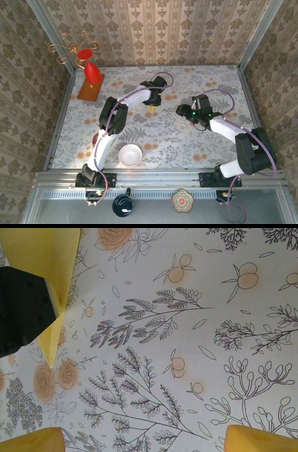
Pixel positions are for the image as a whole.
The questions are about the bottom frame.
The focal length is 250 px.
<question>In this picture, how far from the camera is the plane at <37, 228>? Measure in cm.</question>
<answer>25.1 cm</answer>
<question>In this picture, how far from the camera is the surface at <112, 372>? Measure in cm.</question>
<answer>20.2 cm</answer>
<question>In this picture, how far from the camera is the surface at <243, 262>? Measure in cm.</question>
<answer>14.6 cm</answer>
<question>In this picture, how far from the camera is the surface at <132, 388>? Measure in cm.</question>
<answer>18.9 cm</answer>
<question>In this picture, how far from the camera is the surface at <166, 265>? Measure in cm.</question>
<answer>17.6 cm</answer>
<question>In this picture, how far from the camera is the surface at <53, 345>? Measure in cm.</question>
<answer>25.2 cm</answer>
